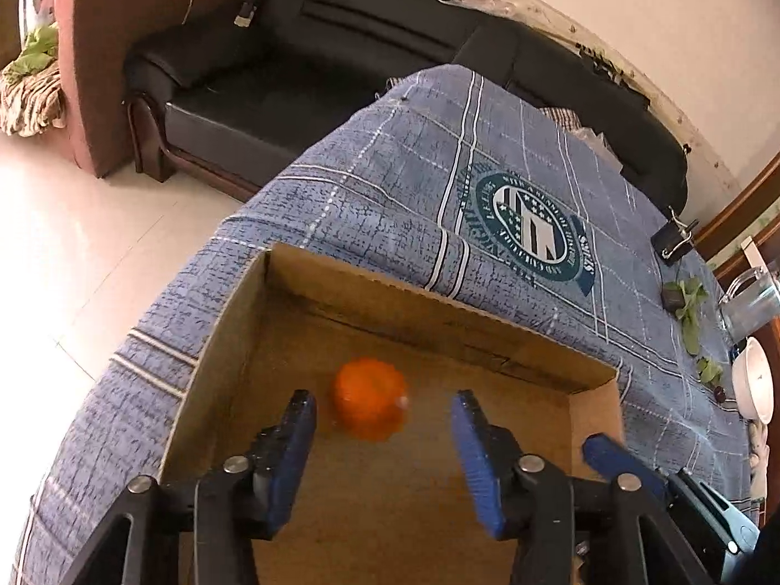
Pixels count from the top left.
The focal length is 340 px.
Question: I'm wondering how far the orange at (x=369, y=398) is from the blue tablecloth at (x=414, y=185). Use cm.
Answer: 17.1 centimeters

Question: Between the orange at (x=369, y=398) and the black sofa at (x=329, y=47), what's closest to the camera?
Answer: The orange

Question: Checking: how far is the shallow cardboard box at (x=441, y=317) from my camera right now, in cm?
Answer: 14.9 centimeters

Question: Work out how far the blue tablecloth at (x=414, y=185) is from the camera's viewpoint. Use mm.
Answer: 236 millimeters

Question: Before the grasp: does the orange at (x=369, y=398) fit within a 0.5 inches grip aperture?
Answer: No

